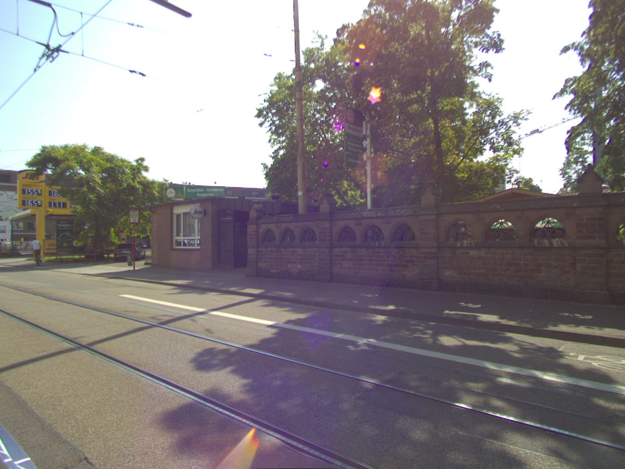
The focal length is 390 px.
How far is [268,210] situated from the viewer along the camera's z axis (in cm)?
1631

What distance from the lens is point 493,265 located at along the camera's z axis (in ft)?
31.2

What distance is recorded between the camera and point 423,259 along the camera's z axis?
34.7 feet

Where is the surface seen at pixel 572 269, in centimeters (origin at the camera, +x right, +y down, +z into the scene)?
(560, 73, 860)

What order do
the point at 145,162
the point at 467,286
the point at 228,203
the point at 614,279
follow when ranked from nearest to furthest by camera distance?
the point at 614,279 < the point at 467,286 < the point at 228,203 < the point at 145,162

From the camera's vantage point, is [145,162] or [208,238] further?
[145,162]

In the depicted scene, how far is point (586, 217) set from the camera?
8.34 meters

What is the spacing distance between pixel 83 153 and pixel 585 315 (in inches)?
1359

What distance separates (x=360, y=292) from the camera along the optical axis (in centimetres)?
1058

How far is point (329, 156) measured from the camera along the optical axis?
2654 cm

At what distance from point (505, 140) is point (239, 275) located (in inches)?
425

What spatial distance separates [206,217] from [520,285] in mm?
13950

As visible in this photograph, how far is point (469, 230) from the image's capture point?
11.8 m

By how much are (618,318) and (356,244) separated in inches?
256

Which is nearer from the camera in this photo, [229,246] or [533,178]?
[533,178]

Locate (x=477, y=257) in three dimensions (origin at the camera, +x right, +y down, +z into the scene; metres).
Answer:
(4.07, 0.56, 9.80)

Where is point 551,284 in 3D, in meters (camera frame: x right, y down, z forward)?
(5.26, 1.07, 8.77)

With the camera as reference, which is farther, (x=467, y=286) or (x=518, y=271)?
(x=467, y=286)

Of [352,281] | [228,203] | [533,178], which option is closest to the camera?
[352,281]

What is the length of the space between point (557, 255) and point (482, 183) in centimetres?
515

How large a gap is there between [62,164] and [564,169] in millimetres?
80019

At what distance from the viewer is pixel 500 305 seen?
27.4 feet

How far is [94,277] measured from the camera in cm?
1830
